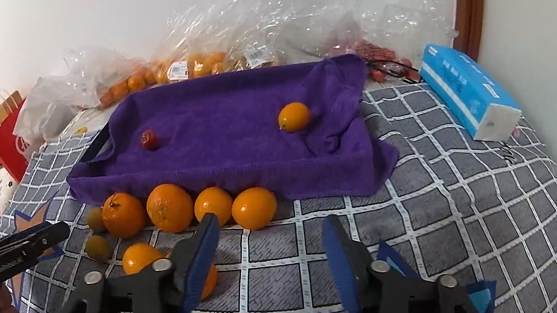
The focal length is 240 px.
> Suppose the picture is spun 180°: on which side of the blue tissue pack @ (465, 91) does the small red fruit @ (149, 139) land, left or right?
right
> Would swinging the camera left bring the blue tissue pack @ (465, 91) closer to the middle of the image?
no
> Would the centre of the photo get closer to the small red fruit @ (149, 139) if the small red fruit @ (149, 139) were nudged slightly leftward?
no
